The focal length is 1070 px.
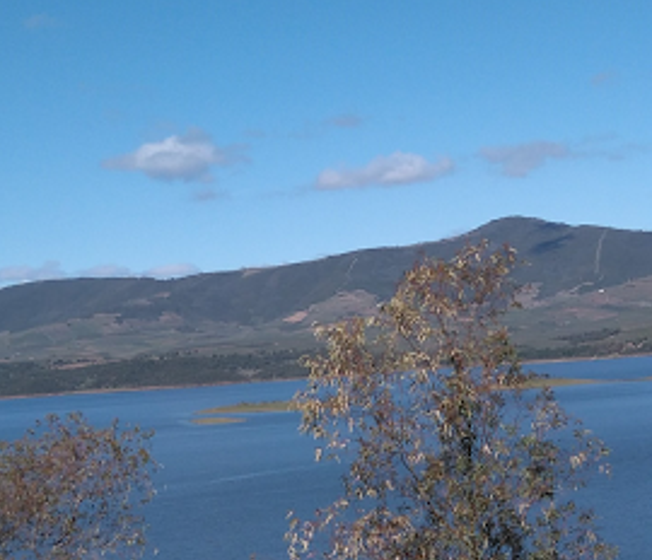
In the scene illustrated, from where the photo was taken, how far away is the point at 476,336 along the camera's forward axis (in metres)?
9.90

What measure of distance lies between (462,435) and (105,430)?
6.39 meters

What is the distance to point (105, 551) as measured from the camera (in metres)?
13.7

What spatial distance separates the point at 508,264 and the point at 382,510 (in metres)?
2.57

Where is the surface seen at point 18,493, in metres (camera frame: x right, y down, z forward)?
(-3.81, 2.66, 12.91)

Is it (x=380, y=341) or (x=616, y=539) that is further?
(x=616, y=539)

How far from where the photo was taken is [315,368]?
387 inches

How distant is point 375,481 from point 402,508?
531 mm

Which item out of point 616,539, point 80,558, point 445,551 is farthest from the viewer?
point 616,539

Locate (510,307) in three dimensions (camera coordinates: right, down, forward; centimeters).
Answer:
(165, 27, 984)

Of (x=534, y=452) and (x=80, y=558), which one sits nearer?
(x=534, y=452)

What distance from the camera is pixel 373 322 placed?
10.1m

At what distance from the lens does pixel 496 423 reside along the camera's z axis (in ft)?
32.0

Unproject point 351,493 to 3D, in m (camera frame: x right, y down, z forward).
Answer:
(0.23, 1.96, 9.75)

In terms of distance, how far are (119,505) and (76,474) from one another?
907 millimetres

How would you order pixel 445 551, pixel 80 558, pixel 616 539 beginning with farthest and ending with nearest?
1. pixel 616 539
2. pixel 80 558
3. pixel 445 551

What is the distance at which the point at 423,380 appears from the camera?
9686 millimetres

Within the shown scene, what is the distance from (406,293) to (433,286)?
0.25 metres

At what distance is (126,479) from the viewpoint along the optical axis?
14.0 m

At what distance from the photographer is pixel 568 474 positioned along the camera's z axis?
9468 mm

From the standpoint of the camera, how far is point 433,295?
998cm

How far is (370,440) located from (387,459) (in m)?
0.23
